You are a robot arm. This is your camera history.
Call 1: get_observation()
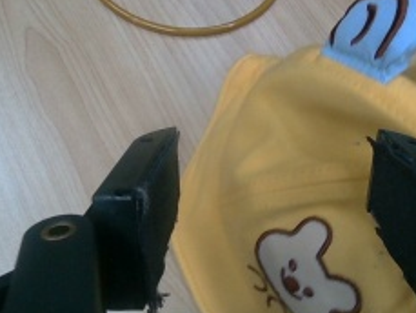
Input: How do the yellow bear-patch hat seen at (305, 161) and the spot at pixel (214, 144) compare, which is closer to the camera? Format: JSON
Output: {"result": "yellow bear-patch hat seen at (305, 161)"}
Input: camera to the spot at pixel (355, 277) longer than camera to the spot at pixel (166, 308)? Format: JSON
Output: {"result": false}
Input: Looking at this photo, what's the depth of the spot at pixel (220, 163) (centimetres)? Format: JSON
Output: {"result_cm": 20.4}
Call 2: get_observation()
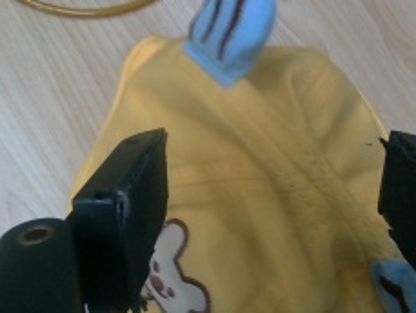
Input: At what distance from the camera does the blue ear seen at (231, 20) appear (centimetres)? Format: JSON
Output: {"result_cm": 12.9}
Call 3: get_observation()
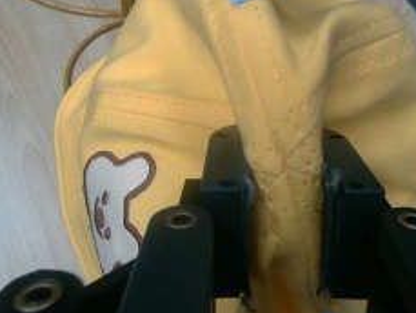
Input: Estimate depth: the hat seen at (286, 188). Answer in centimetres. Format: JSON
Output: {"result_cm": 8.7}
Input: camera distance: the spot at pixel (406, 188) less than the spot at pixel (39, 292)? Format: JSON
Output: {"result": false}
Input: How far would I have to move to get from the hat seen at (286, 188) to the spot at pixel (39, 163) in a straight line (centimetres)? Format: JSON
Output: {"result_cm": 33.6}
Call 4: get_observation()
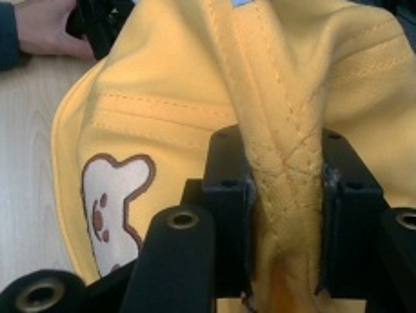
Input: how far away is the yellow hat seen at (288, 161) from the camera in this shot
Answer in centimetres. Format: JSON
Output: {"result_cm": 8.8}
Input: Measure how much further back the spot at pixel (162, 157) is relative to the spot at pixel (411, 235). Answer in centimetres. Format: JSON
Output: {"result_cm": 5.2}
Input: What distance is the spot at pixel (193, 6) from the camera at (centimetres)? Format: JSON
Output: {"result_cm": 10.3}
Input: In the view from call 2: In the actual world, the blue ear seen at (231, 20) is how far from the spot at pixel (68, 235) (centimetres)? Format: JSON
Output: {"result_cm": 8.9}
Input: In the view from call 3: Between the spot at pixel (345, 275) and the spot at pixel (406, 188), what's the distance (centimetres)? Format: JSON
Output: {"result_cm": 8.3}
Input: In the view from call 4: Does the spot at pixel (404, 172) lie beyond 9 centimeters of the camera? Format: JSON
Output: {"result": true}
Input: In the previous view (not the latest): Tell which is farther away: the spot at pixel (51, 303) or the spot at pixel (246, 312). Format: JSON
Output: {"result": "spot at pixel (246, 312)"}
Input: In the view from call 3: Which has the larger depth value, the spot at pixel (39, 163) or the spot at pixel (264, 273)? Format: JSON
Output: {"result": "spot at pixel (39, 163)"}
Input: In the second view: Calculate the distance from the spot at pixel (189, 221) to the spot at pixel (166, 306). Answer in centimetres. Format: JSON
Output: {"result_cm": 4.6}
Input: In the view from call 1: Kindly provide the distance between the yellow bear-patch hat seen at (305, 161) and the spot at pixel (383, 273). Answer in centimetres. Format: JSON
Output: {"result_cm": 5.2}
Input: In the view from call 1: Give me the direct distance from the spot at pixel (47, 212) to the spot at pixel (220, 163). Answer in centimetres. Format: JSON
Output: {"result_cm": 10.5}
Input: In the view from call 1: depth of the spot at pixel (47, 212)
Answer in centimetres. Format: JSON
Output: {"result_cm": 23.2}
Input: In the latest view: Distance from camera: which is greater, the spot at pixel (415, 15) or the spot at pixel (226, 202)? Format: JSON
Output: {"result": "spot at pixel (415, 15)"}
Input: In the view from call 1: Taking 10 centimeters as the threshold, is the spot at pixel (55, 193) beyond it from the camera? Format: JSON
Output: {"result": true}
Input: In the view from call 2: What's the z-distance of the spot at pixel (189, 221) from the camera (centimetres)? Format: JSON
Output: {"result_cm": 14.8}
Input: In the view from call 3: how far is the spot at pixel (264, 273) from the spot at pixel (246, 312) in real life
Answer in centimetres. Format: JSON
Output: {"result_cm": 1.0}
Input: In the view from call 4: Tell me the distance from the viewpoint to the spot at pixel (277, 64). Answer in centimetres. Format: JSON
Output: {"result_cm": 8.9}
